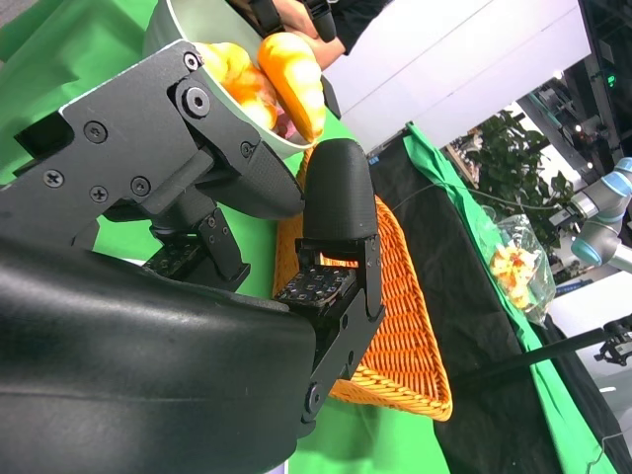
Camera-to-bowl at (198, 20) range?
1: 10.0 cm
2: 19.8 cm
3: 38.9 cm
3
Camera-to-basket at (395, 327) range?
1: 43.8 cm
2: 25.8 cm
1
Camera-to-pixel (87, 65) range?
1: 34.5 cm
2: 59.4 cm
1
Camera-to-pixel (599, 251) range?
1: 269.9 cm
2: 134.7 cm
2
Camera-to-pixel (511, 63) range?
1: 241.0 cm
2: 403.0 cm
1
Camera-to-pixel (335, 18) range?
1: 445.0 cm
2: 96.0 cm
3: 206.6 cm
4: 44.6 cm
2
Pixel (241, 89) closer than 60 cm to the lens?
1: No
2: Yes
2
what is distance of pixel (334, 133) to the camera
1: 249.9 cm
2: 49.3 cm
3: 84.6 cm
4: 145.4 cm
3
